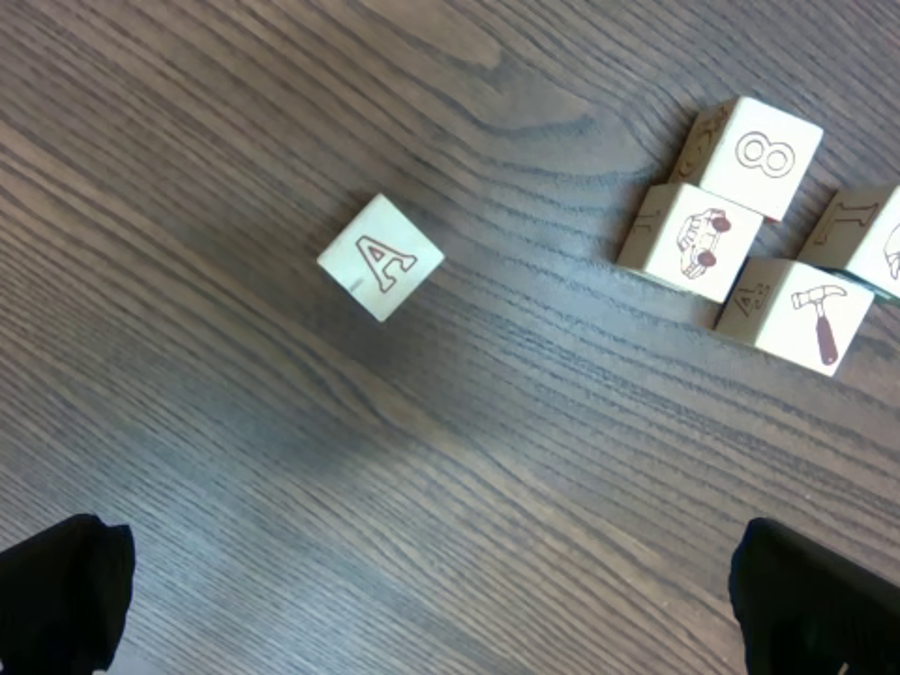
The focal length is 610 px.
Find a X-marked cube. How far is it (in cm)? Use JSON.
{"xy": [379, 259], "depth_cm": 19.3}
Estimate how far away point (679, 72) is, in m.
0.212
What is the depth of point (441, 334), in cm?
22.9
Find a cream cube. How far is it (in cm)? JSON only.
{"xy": [887, 237], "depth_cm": 19.3}
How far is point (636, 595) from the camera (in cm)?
24.9
